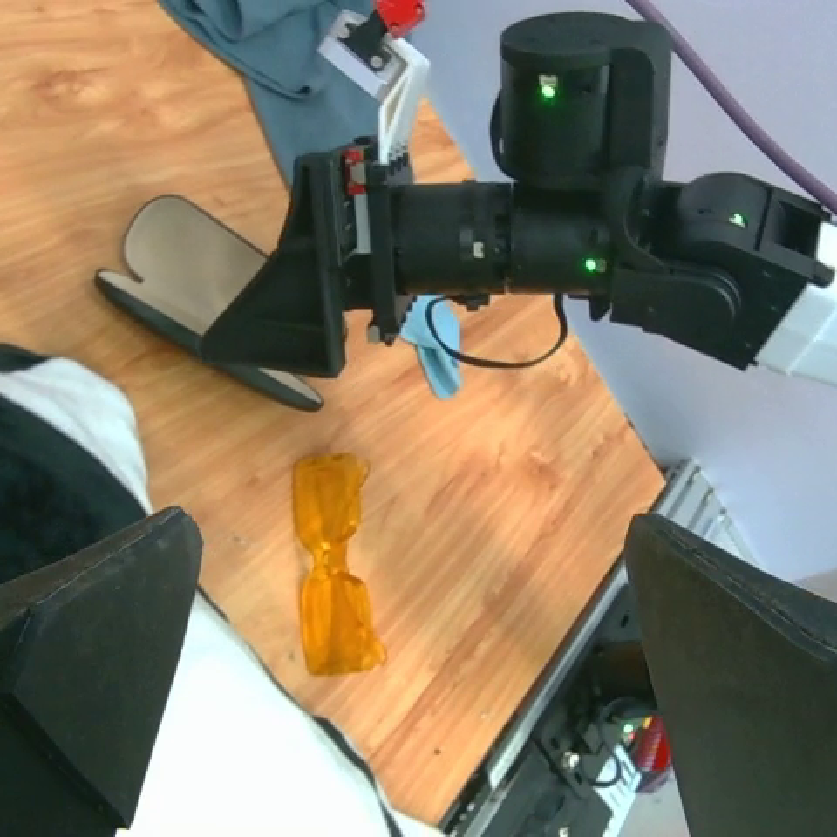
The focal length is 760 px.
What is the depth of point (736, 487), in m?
0.85
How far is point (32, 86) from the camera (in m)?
0.49
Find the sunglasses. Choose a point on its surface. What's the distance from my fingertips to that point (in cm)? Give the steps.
Where the fingertips would meet: at (407, 519), depth ≈ 14.9 cm
Sunglasses: at (332, 565), depth ≈ 50.4 cm
Ahead = object depth - fingertip depth = 50.4 - 14.9 = 35.5 cm
Right of the fingertips ≈ -5.2 cm
Down from the fingertips ≈ 7.5 cm
Distance = √(ahead² + right² + down²) = √(35.5² + (-5.2)² + 7.5²) = 36.7 cm
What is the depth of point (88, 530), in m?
0.28
